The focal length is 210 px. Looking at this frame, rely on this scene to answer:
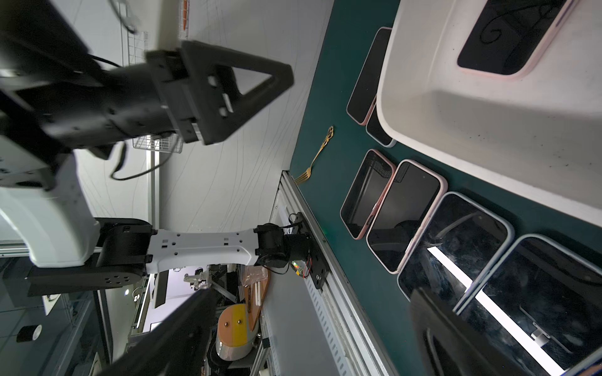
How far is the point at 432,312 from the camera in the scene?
0.271ft

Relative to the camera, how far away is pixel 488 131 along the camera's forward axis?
0.224 meters

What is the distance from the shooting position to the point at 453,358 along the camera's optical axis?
0.071 meters

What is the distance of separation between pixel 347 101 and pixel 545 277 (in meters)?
0.384

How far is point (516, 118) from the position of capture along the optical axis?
206 mm

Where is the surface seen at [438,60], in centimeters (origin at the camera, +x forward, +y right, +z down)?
(26.2, 16.4, -14.2)

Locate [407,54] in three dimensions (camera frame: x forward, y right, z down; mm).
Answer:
(254, 122, -145)

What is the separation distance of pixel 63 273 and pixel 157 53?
332 millimetres

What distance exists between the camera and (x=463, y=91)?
0.812 ft

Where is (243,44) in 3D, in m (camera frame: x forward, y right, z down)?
(0.551, -0.163, -0.340)

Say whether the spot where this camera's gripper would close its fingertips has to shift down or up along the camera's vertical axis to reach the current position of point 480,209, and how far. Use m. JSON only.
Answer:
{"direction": "up", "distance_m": 0.025}

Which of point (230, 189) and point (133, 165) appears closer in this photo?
point (133, 165)

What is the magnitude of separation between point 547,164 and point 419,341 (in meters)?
0.202

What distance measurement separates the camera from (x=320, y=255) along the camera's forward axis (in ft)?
1.584

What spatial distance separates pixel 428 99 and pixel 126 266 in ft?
1.633

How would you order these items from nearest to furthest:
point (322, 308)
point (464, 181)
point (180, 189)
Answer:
point (464, 181) → point (322, 308) → point (180, 189)

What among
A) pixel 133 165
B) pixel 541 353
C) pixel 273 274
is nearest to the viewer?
pixel 541 353

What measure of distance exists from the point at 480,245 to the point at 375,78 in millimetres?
292

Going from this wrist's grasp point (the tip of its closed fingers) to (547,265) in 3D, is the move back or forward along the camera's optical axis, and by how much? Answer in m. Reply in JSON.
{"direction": "forward", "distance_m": 0.084}

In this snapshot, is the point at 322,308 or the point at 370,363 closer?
the point at 370,363

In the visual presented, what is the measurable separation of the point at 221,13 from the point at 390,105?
0.491 meters

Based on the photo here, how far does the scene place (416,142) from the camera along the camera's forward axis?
8.43 inches

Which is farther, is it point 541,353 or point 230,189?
point 230,189

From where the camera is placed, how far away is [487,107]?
22.7 cm

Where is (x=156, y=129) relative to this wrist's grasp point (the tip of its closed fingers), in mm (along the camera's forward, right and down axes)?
(99, -138, -97)

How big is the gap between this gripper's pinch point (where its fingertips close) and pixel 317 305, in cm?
44.9

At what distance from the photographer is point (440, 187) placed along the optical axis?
0.867 ft
